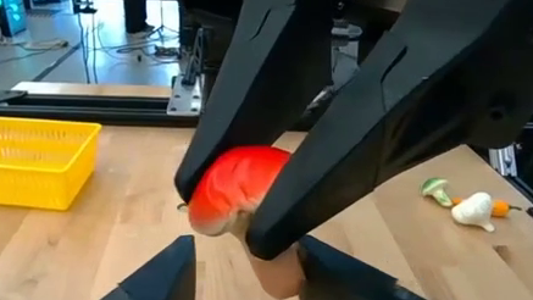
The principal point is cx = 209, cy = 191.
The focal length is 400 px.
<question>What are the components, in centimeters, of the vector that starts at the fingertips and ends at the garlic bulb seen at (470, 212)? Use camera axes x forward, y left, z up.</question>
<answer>(29.3, -25.8, -0.3)</answer>
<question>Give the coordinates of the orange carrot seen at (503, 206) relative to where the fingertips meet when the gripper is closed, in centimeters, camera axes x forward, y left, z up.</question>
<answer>(31.3, -30.8, 0.3)</answer>
